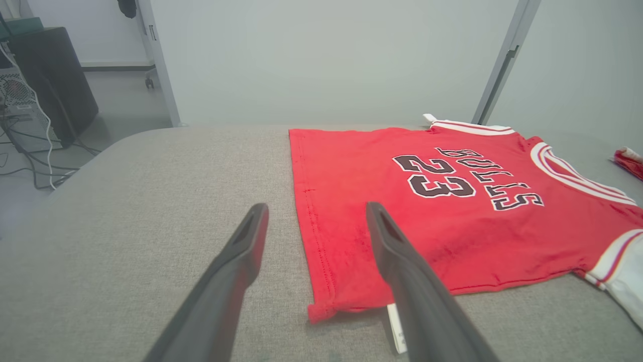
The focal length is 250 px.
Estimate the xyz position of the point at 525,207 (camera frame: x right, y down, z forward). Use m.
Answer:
(0.223, 0.036, 0.263)

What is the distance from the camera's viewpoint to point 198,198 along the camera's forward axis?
284mm

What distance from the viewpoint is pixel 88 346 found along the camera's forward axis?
0.541 feet

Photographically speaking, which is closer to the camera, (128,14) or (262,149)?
(262,149)

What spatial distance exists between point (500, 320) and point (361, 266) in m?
0.117

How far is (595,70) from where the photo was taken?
75.1 centimetres

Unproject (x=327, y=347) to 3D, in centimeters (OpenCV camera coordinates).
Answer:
(0.5, 12.3, 17.4)

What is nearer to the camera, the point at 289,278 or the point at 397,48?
the point at 289,278

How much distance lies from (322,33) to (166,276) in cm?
60.6

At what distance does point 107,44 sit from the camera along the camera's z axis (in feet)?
6.529

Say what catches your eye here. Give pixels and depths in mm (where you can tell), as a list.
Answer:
- dark cabinet (55, 86)
- grey floor (120, 100): 1748 mm

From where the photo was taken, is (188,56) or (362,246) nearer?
(362,246)

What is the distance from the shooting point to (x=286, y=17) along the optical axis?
574 millimetres

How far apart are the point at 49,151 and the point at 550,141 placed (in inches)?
68.82

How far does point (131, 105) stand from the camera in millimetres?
1701

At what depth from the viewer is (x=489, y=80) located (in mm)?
740

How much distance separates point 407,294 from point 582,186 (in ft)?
1.355

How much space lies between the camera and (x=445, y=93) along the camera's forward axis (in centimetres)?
75.0
